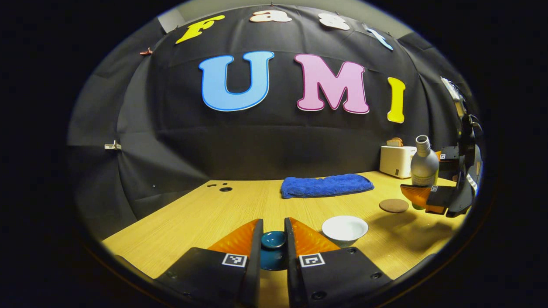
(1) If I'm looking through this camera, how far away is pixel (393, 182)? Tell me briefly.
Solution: The photo places pixel (393, 182) at a depth of 46.6cm.
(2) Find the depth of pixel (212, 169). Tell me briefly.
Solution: Pixel (212, 169) is at a depth of 63.5cm.
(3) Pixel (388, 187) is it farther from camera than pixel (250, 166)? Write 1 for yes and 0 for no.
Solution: 0
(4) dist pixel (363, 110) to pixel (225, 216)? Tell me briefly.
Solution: Going straight from pixel (363, 110) to pixel (225, 216) covers 77.2cm.
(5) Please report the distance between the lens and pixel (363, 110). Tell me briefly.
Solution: The photo places pixel (363, 110) at a depth of 58.4cm.
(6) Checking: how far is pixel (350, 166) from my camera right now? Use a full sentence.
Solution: Seen from the camera, pixel (350, 166) lies at a depth of 66.4cm.
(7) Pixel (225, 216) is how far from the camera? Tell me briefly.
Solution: From the lens, pixel (225, 216) is about 31.3cm away.
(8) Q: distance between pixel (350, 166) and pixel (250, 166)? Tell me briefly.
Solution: Pixel (250, 166) lies at a distance from pixel (350, 166) of about 50.7cm.
